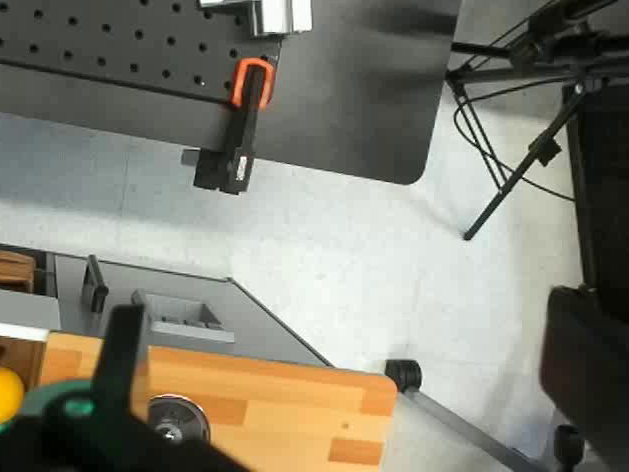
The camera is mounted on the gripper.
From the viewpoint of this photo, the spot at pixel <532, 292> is one hundred fifty-six centimetres away.
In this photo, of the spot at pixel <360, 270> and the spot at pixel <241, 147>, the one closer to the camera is the spot at pixel <241, 147>.
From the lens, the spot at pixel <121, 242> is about one hundred twenty-four centimetres away.
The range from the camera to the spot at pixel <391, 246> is one hundred forty-two centimetres.
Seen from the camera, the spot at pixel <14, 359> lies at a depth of seventy-four centimetres.
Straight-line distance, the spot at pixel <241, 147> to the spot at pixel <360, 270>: eighty-seven centimetres.
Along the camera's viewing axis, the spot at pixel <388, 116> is sixty-four centimetres out.
